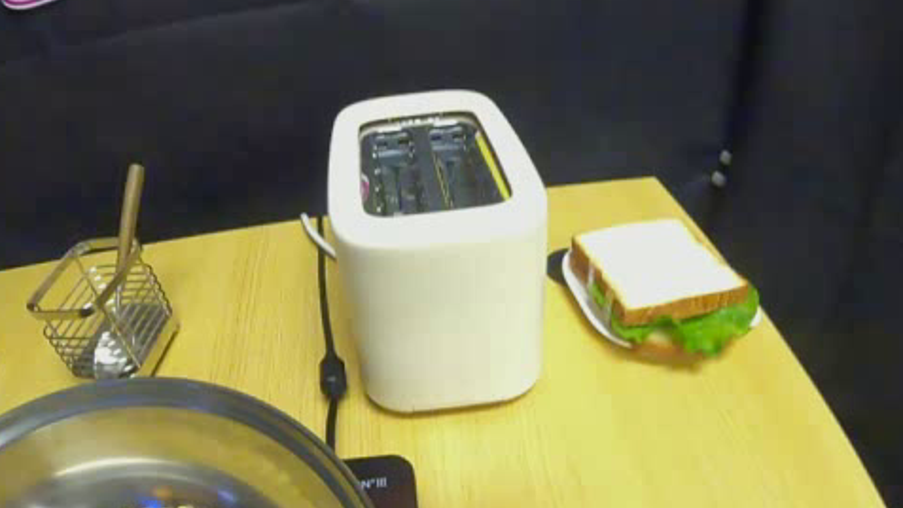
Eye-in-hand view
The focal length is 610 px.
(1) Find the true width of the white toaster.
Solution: 111 millimeters
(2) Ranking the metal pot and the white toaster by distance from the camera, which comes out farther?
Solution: the white toaster
